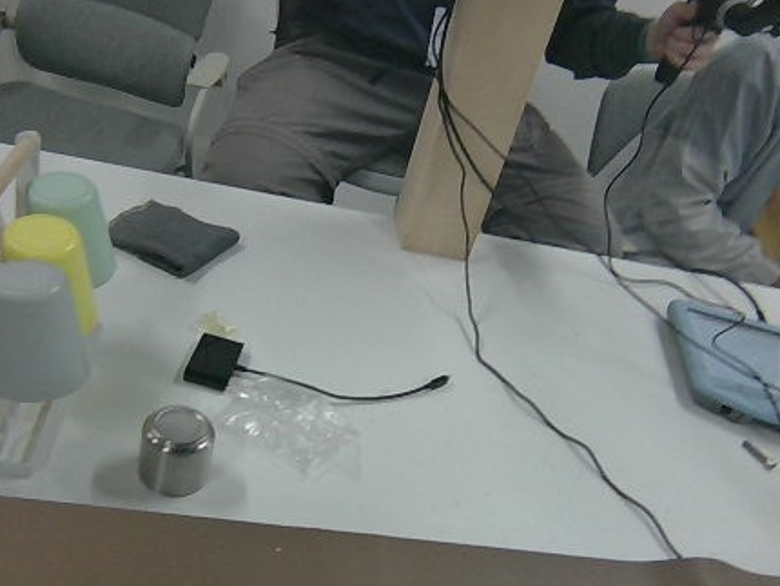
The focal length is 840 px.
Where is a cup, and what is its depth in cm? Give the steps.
Position in the image: (60, 193)
Edge pixels: (42, 175), (114, 259)
Span in the image = √((114 − 42)² + (259 − 175)²) = 111 px
Actual span ≈ 9.4 cm
Depth = focal length × actual span ÷ span in the image = 840 × 9.4 ÷ 111 = 71.1 cm
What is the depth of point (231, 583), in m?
0.500
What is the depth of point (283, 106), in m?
1.261
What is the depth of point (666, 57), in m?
1.246
